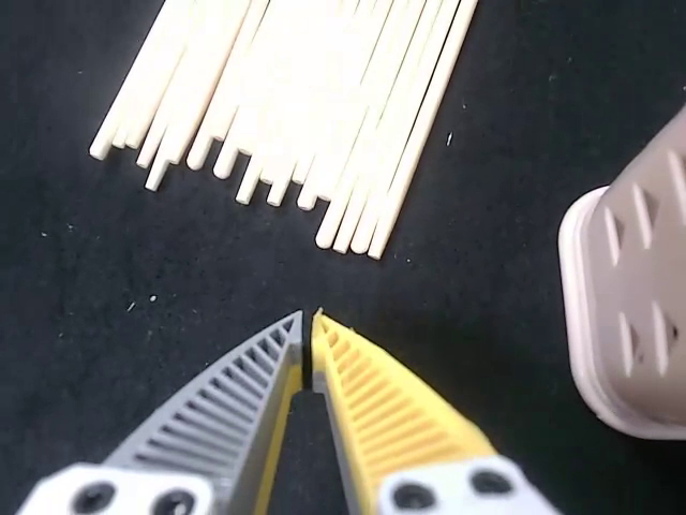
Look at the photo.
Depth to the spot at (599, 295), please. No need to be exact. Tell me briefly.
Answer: Around 13 centimetres.
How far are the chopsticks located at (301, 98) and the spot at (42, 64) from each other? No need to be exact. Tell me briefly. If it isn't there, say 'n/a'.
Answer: 11 centimetres or so.
